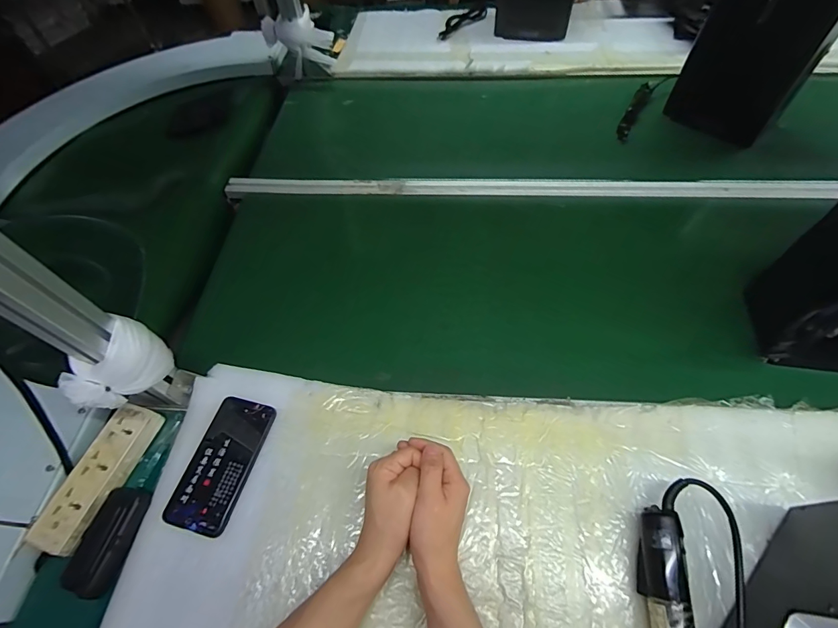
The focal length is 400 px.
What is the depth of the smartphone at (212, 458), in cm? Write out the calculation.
Edge pixels: (253, 402), (189, 530)
Physical size across the view ≈ 17.8 cm
Size in pixels = √((253 - 189)² + (530 - 402)²) = 143 px
Distance from the camera = focal length · physical size / size in pixels = 400 · 17.8 / 143 = 49.8 cm
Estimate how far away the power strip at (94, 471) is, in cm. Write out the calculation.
Edge pixels: (148, 409), (41, 552)
Physical size across the view ≈ 22.1 cm
Size in pixels = √((148 - 41)² + (552 - 409)²) = 179 px
Distance from the camera = focal length · physical size / size in pixels = 400 · 22.1 / 179 = 49.4 cm
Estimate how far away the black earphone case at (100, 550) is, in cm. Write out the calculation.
Edge pixels: (136, 488), (78, 597)
Physical size across the view ≈ 14.2 cm
Size in pixels = √((136 - 78)² + (597 - 488)²) = 123 px
Distance from the camera = focal length · physical size / size in pixels = 400 · 14.2 / 123 = 46.2 cm
